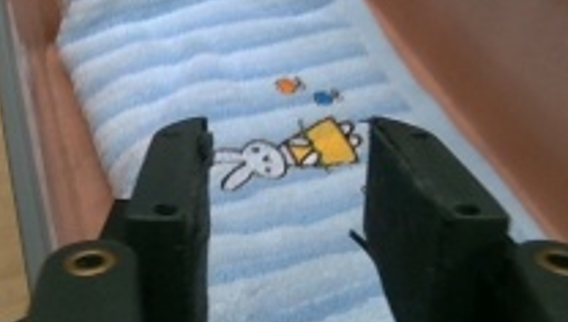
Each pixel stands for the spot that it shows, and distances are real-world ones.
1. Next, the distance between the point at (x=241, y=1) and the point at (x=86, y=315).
9.2 in or so.
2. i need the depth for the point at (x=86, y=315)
Maybe 2.4 in.
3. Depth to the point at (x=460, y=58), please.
Roughly 10.6 in.
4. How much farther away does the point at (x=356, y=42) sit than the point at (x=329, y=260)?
It's 2.7 in farther away.
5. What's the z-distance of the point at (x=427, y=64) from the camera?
Depth: 11.4 in.
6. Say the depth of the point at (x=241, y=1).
Around 10.8 in.
